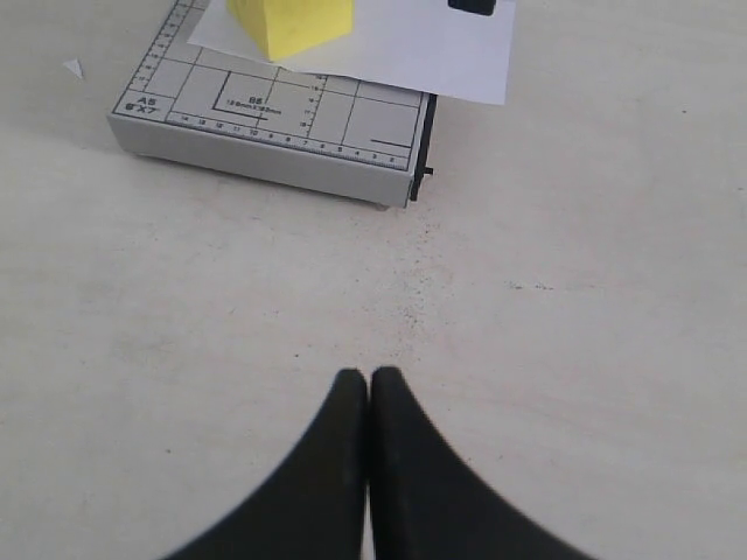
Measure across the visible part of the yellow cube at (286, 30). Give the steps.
Physical size: about 6.8 cm
Edges: (245, 30), (351, 30)
Size in pixels = 351 - 245 = 106 px
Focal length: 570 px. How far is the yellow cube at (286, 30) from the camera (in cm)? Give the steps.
Distance = focal length * physical size / size in pixels = 570 * 6.8 / 106 = 36.6 cm
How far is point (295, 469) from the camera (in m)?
0.08
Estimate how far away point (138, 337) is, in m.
0.30
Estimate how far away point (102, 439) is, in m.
0.27
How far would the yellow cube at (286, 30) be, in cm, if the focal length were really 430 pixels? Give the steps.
Distance = focal length * physical size / size in pixels = 430 * 6.8 / 106 = 27.6 cm
